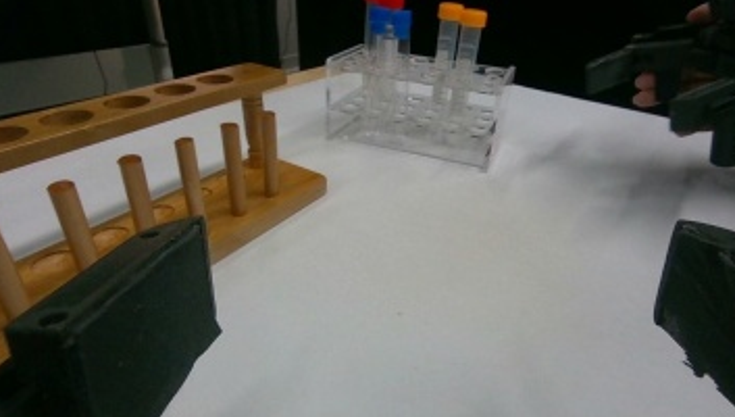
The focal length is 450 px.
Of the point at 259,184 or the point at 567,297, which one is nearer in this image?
the point at 567,297

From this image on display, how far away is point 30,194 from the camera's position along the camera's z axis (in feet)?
1.06

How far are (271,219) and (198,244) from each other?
0.711 ft

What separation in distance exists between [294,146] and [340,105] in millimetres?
56

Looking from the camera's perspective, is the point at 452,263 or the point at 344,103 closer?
the point at 452,263

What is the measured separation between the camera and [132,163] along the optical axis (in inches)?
8.35

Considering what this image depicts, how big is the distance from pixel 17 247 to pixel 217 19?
2.33 metres

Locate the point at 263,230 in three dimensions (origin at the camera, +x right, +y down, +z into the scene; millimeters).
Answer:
(-66, 14, 293)

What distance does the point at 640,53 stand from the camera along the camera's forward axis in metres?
0.35

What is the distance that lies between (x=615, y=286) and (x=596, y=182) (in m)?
0.14

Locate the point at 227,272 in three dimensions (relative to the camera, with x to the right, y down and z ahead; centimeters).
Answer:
(-7.9, 3.6, 26.0)

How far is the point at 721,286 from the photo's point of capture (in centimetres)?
6.7

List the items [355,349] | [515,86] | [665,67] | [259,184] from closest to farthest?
[355,349]
[259,184]
[665,67]
[515,86]

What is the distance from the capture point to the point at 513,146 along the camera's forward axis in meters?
0.44

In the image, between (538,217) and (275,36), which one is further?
(275,36)

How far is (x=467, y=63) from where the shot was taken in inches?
15.35

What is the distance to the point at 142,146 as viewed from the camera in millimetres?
402

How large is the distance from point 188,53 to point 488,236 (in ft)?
7.66

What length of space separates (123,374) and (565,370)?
7.82 inches

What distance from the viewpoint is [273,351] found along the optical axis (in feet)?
0.69

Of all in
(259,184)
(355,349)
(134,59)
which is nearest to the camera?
(355,349)

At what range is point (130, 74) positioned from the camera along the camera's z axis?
67.46 inches

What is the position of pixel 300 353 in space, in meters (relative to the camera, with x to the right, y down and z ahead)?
(-0.031, 0.068, 0.211)
